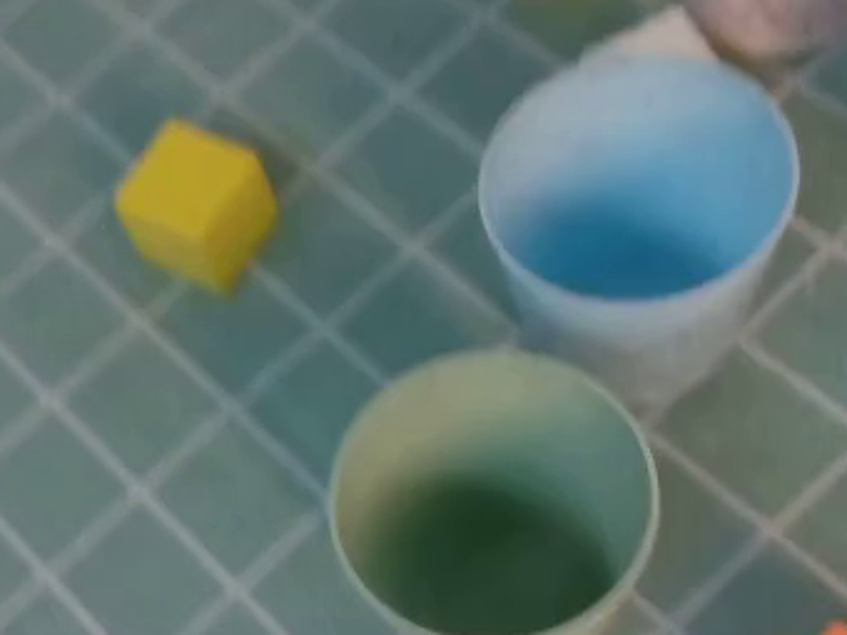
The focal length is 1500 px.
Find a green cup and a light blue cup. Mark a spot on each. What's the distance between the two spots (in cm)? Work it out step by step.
Green cup: pixel (496, 484), depth ~ 40.9 cm
Light blue cup: pixel (638, 178), depth ~ 41.5 cm
Offset across the image ~ 9.3 cm
Depth offset = 41.5 - 40.9 = 0.6 cm
Total distance = sqrt(offset across the image**2 + depth offset**2) = sqrt(9.3**2 + 0.6**2) = 9.3 cm
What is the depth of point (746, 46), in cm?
45.9
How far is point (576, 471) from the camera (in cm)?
39.3
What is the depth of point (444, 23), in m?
0.489
